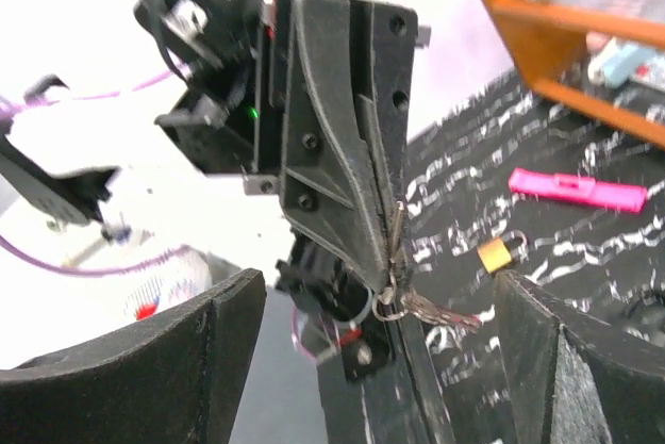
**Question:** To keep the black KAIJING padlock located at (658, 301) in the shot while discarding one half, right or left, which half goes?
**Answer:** left

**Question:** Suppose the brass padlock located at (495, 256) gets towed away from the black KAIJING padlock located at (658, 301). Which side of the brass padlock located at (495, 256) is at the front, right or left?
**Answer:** left

